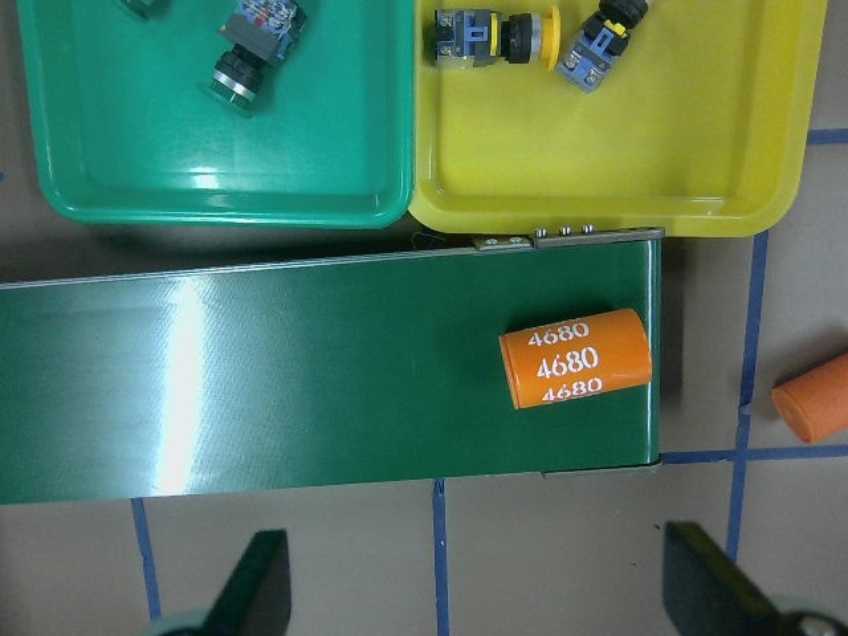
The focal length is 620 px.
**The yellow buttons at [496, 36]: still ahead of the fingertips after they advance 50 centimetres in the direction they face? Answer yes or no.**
No.

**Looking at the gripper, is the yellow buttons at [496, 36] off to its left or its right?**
right

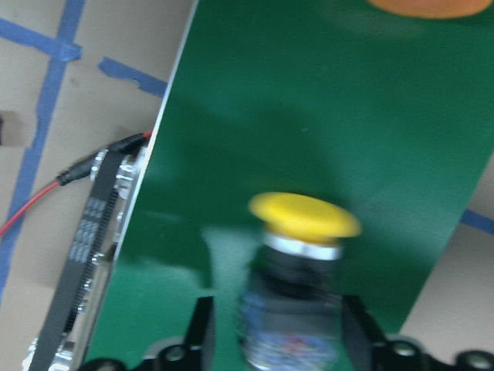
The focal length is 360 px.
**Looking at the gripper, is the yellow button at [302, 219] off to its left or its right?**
right

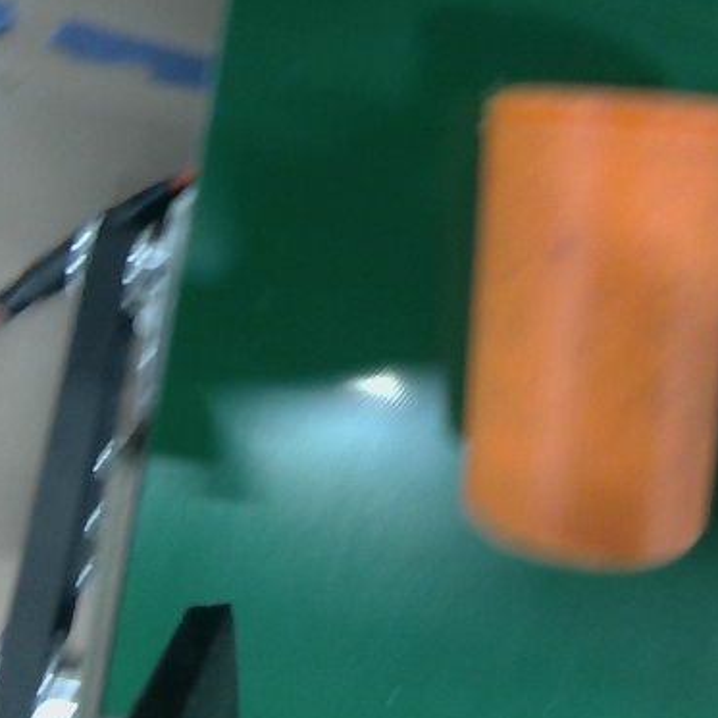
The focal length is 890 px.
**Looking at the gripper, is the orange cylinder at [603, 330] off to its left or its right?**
right

